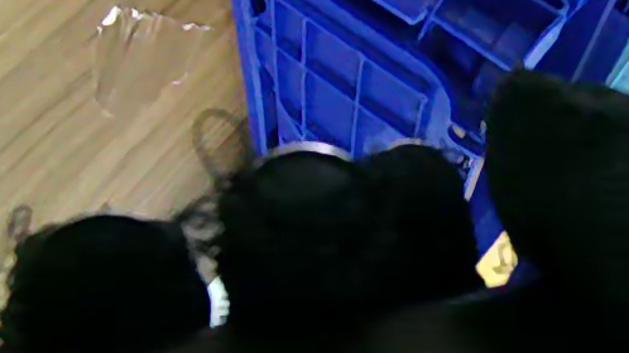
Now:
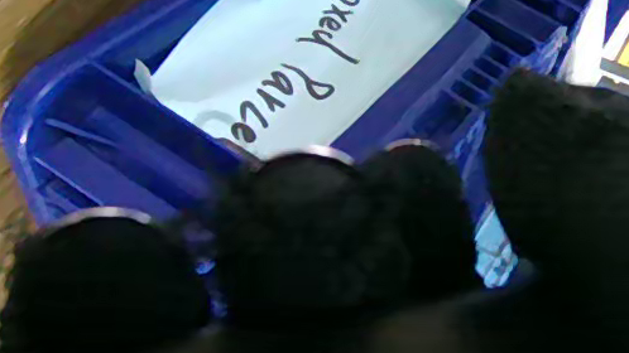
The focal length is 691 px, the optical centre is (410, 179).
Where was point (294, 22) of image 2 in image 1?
out of view
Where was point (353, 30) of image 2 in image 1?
out of view
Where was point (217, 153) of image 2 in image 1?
out of view
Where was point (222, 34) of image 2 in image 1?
out of view
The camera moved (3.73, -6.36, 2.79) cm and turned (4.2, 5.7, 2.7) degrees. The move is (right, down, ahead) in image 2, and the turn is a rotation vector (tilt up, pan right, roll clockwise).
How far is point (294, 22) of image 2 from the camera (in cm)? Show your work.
Match in image 1: out of view, so can't triangulate
Depth ≈ 30.1 cm
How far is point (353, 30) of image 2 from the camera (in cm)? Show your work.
Match in image 1: out of view, so can't triangulate
Depth ≈ 30.5 cm
